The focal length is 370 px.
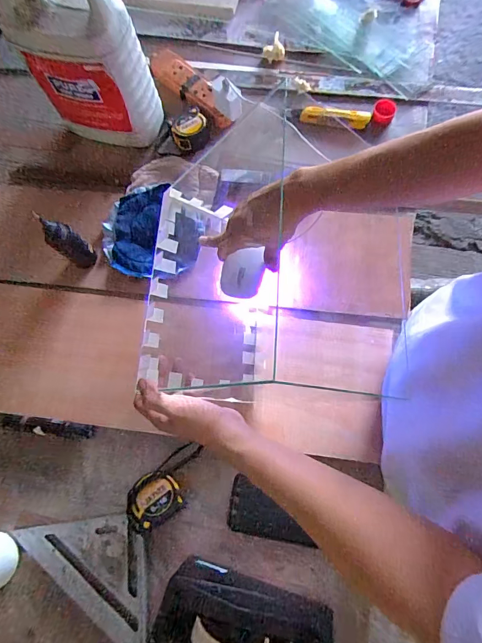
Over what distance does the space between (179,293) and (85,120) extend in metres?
0.346

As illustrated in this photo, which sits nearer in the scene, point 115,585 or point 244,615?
point 244,615

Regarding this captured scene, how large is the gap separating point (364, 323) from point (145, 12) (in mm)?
765

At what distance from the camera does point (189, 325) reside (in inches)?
23.30

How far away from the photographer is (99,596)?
1.713 ft

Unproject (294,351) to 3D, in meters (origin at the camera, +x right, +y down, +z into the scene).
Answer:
(0.085, 0.047, 0.577)

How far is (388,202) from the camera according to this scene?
40.8 centimetres

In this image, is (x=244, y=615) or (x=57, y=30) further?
(x=57, y=30)

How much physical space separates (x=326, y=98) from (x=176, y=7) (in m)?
0.372

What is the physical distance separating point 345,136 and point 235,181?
0.225 metres

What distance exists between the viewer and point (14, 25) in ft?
1.748

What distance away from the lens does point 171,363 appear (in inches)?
19.85

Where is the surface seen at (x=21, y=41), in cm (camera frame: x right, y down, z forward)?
(-30.8, -39.7, 54.2)

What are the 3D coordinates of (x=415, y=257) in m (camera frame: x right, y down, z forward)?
(0.684, -0.250, 1.398)

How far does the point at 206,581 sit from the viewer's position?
1.513ft

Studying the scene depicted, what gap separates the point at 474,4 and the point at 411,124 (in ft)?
6.037

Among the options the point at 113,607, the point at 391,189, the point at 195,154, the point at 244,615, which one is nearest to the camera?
the point at 391,189

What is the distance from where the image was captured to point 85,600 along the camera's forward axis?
1.714 ft

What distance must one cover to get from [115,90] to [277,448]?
571 millimetres

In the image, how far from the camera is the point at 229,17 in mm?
757

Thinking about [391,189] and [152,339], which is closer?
[391,189]

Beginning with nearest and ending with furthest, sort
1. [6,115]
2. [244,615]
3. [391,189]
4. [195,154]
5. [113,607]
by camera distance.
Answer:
[391,189] < [244,615] < [113,607] < [195,154] < [6,115]

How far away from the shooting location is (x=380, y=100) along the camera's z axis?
0.680m
